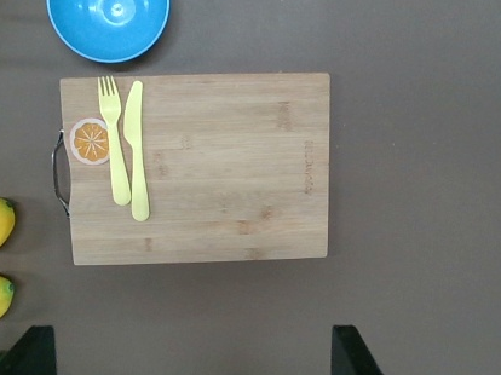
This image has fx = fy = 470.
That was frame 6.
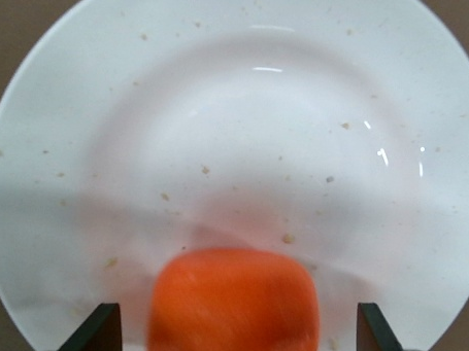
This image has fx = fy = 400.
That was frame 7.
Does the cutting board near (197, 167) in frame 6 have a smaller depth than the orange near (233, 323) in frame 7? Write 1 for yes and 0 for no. 0
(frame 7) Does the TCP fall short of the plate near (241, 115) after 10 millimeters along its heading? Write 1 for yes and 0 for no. 1
